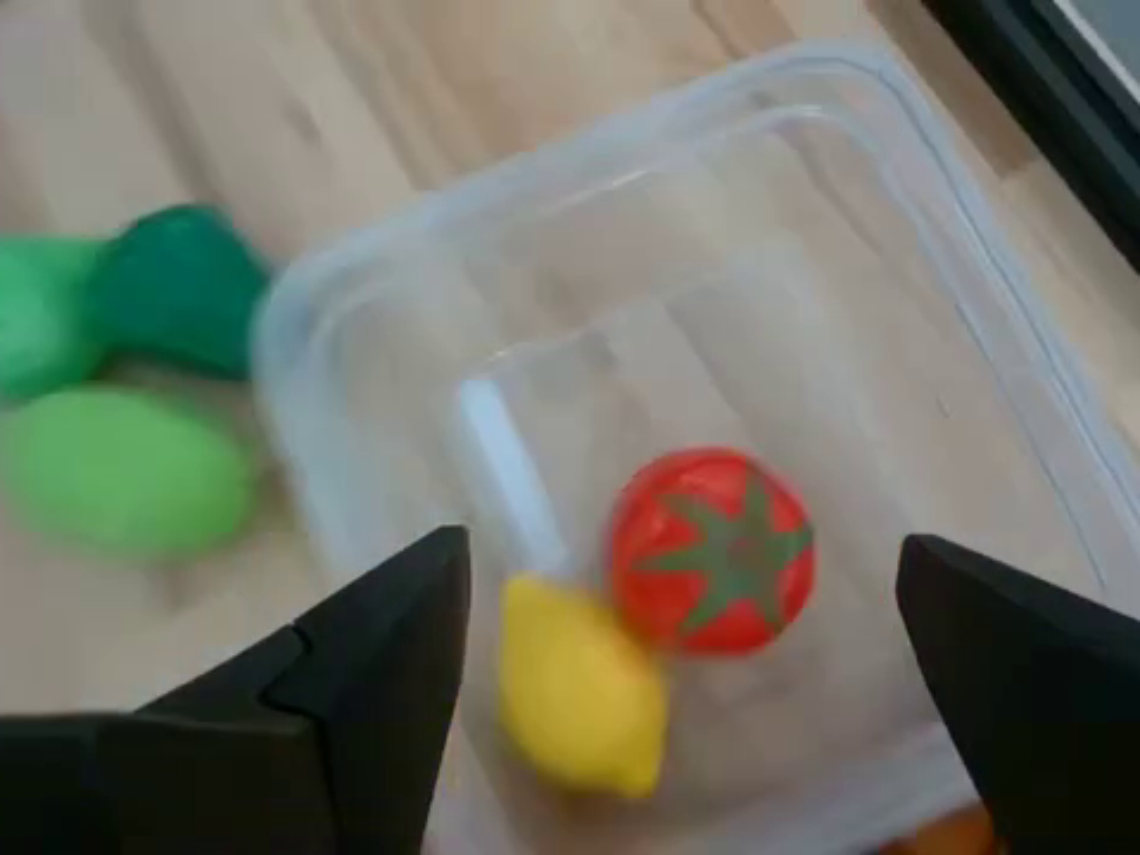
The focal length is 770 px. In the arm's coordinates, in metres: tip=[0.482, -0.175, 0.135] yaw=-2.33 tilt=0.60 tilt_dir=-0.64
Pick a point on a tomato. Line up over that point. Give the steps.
Tomato: pixel (711, 533)
Where the gripper would land: (678, 587)
Gap right in the picture ~ 0.008 m
Gap up in the picture ~ 0.013 m
Picture right, in the arm's axes = (cos(yaw), sin(yaw)) = (cos(-2.33), sin(-2.33)) = (-0.688, -0.725)
Picture up, in the arm's axes = (-sin(yaw), cos(yaw)) = (0.725, -0.688)
Move = gap right * picture right + gap up * picture up = 0.008 * (-0.688, -0.725) + 0.013 * (0.725, -0.688) = (0.004, -0.015) m
Target = tip + move = (0.482, -0.175) + (0.004, -0.015) = (0.486, -0.190) m
Length of the move = sqrt(0.004**2 + (-0.015)**2) = 0.016 m
Lined up to begin with (within 0.02 m)? 0.016 < 0.02, so yes
